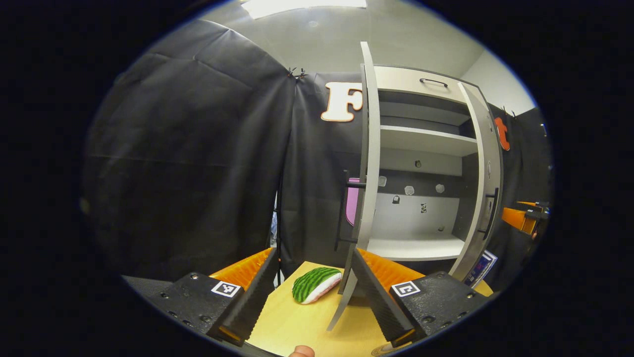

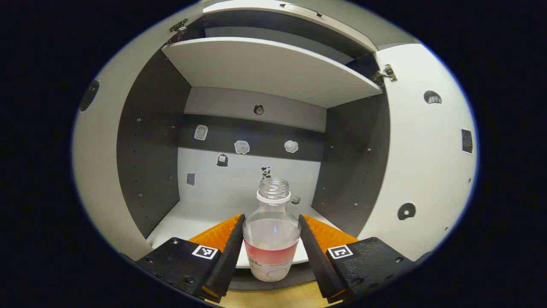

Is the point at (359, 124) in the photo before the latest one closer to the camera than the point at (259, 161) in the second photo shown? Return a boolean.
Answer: False
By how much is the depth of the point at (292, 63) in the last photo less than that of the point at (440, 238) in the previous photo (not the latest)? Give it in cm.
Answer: 28 cm
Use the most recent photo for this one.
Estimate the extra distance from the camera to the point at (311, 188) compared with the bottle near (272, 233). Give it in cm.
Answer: 36 cm
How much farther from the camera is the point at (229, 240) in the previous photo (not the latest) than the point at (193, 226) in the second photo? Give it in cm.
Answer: 21 cm
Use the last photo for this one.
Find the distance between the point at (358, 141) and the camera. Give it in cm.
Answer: 30 cm
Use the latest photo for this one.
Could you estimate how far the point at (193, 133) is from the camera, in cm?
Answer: 34 cm
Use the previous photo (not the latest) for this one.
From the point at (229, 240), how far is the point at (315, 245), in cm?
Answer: 50 cm
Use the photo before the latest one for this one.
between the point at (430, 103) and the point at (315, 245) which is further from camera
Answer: The point at (315, 245)
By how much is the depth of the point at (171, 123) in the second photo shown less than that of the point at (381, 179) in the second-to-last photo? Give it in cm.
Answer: 37 cm
